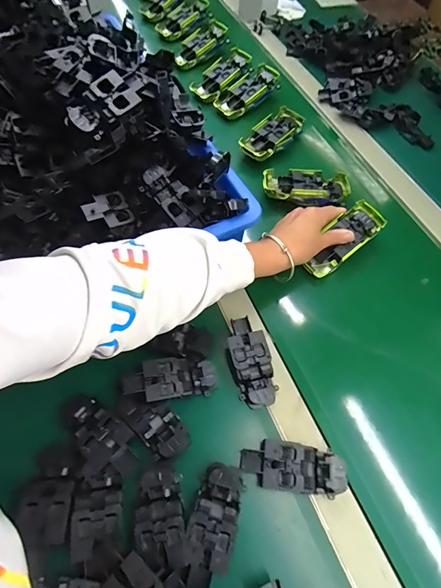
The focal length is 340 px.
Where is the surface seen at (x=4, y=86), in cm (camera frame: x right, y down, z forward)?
(-28.5, -27.4, 44.6)

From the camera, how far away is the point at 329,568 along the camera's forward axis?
29.7cm

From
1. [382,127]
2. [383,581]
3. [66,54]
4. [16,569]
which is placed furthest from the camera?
[382,127]

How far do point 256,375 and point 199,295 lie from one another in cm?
11.8

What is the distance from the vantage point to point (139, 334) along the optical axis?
307 millimetres

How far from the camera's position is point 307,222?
41.9 cm

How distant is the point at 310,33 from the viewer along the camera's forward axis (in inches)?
29.46

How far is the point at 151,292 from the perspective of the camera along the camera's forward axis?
0.952ft

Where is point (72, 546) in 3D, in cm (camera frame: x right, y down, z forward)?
(-12.6, 21.6, 28.8)

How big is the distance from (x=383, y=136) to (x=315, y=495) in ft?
1.983

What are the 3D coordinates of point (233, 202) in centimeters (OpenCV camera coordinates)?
(1.5, -10.7, 39.4)

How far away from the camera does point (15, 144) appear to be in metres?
0.421

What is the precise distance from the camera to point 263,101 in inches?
25.28

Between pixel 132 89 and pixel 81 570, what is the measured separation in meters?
0.475

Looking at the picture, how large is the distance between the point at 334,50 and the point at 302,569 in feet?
2.817

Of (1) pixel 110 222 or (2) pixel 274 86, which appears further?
(2) pixel 274 86

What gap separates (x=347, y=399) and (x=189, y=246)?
30.7 cm

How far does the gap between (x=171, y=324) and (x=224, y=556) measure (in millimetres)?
207

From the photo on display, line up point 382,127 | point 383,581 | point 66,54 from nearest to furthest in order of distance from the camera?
point 383,581
point 66,54
point 382,127

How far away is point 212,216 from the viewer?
0.415 metres

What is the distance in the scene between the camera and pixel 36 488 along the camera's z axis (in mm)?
314

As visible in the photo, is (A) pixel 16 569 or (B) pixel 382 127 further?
(B) pixel 382 127
